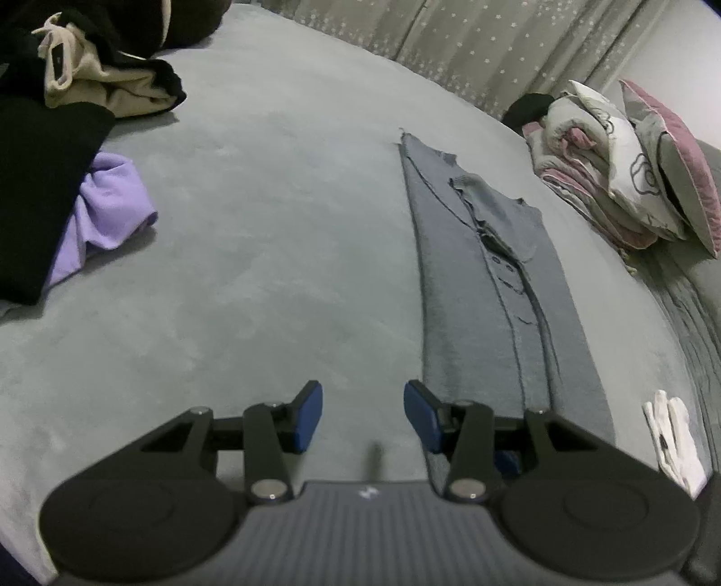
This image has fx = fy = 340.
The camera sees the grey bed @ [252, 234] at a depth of 0.243 meters.
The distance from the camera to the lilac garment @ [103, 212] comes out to 0.166 meters.
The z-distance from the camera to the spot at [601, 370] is 0.359 meters.
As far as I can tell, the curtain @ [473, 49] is 1.755 meters from the camera.
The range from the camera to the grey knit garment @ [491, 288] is 0.335 meters.
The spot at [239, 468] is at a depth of 0.142 meters.
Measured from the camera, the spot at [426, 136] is 0.588 meters away.
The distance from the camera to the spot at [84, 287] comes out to 0.155 meters.
